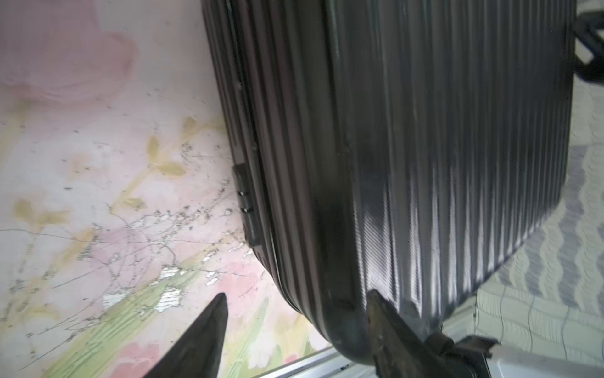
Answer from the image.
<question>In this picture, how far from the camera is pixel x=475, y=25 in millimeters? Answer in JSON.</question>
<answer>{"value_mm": 131}</answer>
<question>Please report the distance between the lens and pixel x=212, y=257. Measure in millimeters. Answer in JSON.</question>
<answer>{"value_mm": 269}</answer>
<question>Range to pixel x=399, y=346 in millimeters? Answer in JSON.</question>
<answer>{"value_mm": 69}</answer>
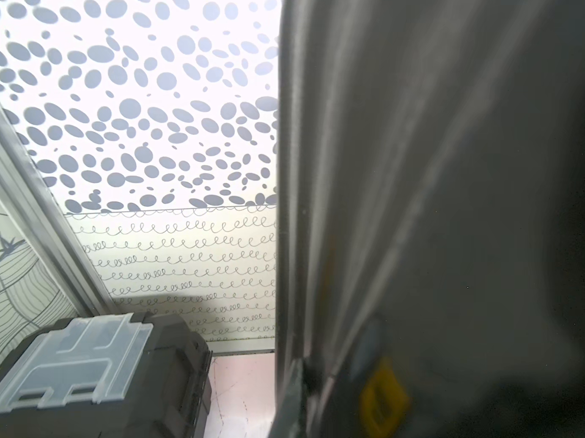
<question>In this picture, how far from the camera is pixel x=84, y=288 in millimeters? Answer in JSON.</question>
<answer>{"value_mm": 468}</answer>
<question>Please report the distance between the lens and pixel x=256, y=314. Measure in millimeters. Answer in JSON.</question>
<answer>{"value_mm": 516}</answer>
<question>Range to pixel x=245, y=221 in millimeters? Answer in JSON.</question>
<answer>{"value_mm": 426}</answer>
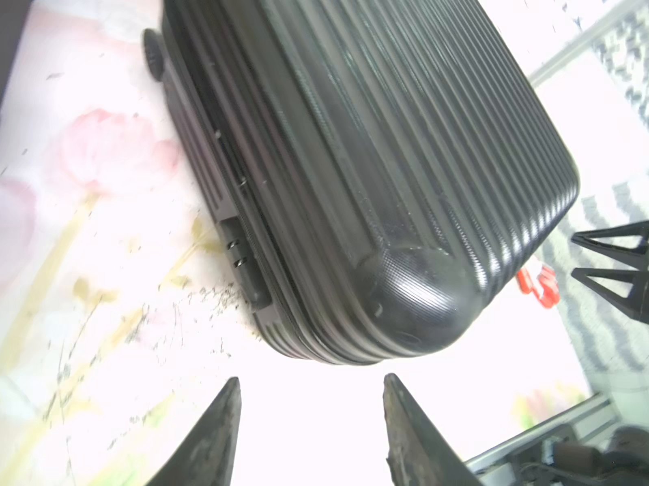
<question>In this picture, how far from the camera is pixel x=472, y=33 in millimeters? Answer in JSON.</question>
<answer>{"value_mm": 258}</answer>
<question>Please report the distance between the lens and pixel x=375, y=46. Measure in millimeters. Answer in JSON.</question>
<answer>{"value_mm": 175}</answer>
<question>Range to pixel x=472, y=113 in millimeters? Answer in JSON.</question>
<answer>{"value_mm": 205}</answer>
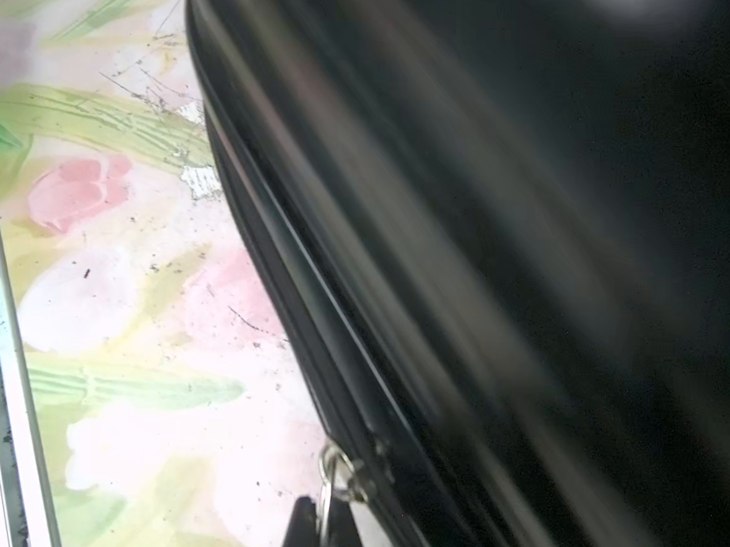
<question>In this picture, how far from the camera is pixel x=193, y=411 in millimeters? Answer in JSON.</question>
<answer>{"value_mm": 204}</answer>
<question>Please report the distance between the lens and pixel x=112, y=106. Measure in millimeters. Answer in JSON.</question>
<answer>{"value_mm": 272}</answer>
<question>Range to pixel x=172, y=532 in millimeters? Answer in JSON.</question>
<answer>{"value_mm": 183}</answer>
